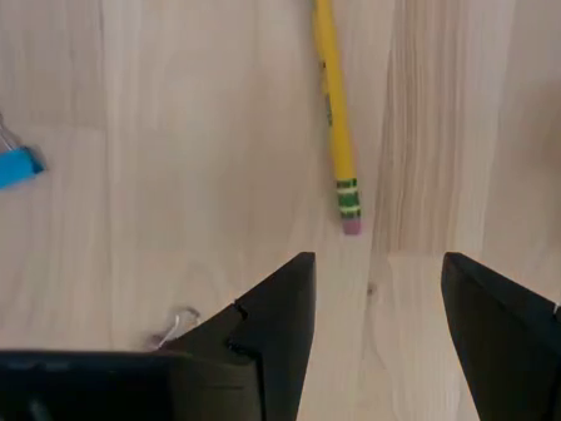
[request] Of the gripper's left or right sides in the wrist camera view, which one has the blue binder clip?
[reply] left
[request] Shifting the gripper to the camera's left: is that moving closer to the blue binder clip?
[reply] yes
